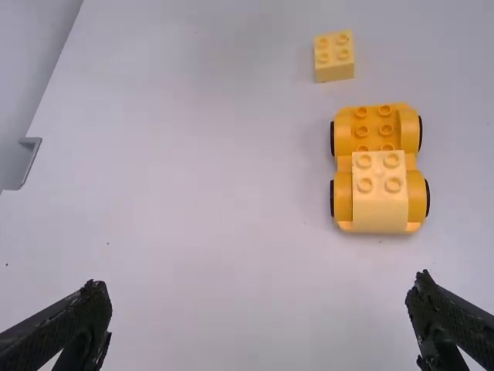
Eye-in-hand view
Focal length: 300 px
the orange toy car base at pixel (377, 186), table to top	4.3 cm
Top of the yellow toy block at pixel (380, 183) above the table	4.3 cm
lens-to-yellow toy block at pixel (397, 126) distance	21.0 cm
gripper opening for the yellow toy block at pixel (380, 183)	3.1 cm
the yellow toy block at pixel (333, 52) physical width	3.1 cm
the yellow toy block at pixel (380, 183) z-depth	18.4 cm
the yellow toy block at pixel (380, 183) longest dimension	5.1 cm
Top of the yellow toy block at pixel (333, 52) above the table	2.4 cm
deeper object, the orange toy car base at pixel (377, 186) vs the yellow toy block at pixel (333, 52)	The yellow toy block
